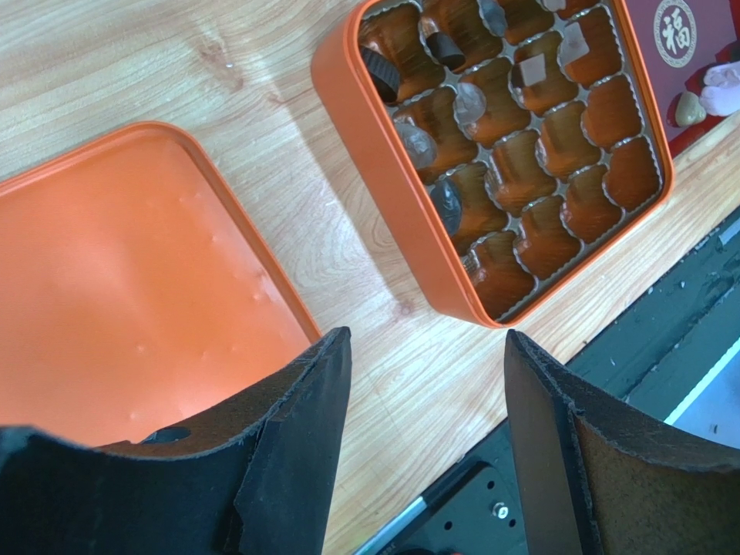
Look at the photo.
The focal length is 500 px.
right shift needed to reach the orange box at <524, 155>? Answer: Yes
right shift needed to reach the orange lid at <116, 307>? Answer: No
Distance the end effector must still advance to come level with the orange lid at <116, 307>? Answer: 6.1 centimeters
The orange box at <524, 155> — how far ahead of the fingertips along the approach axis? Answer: 17.9 centimeters
